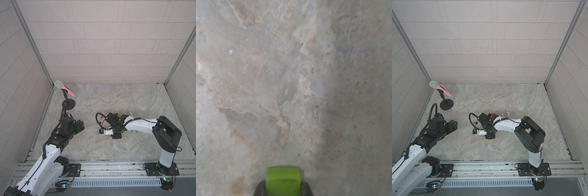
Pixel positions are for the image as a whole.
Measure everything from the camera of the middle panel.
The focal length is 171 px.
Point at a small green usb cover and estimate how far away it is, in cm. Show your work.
Position in the image: (283, 176)
Edges: (265, 186), (300, 184)
Span in the image = √((300 - 265)² + (186 - 184)²) = 35 px
Actual span ≈ 1.8 cm
Depth = focal length · actual span / span in the image = 171 · 1.8 / 35 = 8.8 cm
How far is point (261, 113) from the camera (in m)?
0.09
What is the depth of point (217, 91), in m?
0.08
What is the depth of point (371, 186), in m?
0.10
